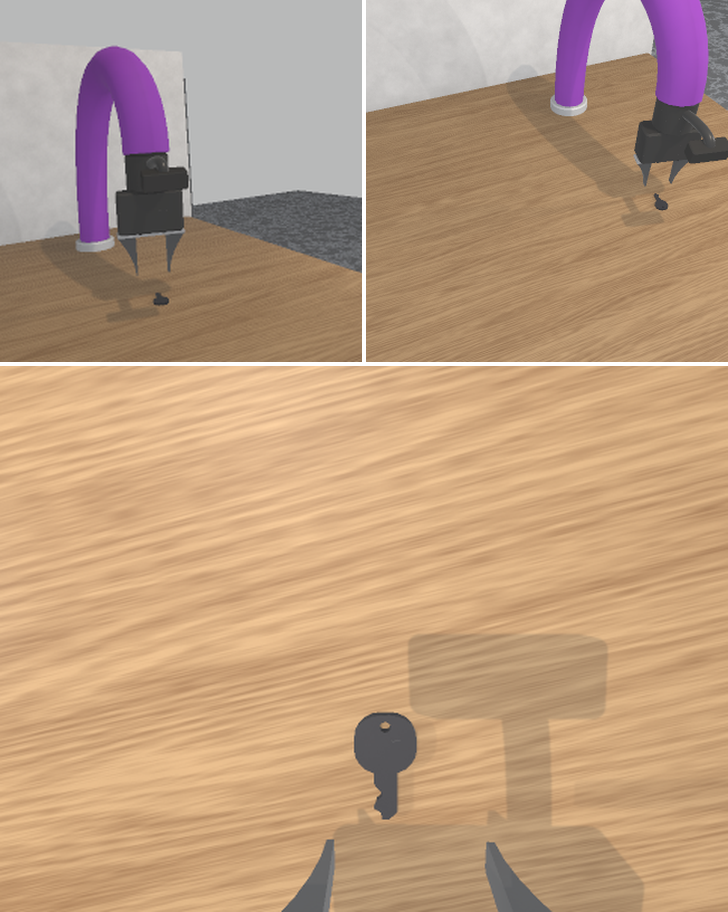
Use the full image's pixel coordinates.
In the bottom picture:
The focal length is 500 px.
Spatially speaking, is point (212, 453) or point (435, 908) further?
point (435, 908)

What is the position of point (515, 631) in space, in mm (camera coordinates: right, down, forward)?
(54, -3, 179)

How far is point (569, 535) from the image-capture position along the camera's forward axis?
171 millimetres

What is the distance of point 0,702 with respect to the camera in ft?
0.62

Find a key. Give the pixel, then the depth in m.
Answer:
[385,754], 0.186 m

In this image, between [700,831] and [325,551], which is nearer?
[325,551]

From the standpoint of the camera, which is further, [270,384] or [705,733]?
[705,733]

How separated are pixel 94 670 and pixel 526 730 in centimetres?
16.1

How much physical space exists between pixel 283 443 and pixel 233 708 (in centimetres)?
9.5

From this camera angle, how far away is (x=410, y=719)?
0.19m

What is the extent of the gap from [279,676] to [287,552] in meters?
0.04

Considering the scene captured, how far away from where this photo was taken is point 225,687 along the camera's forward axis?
185 millimetres

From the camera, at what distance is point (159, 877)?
0.665 ft

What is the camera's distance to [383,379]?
16.2cm

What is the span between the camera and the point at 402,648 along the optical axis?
0.18 meters

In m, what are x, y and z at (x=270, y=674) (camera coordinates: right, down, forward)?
(-0.034, 0.013, 0.184)

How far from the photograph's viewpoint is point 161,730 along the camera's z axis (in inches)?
7.45

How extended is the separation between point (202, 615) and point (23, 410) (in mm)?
87
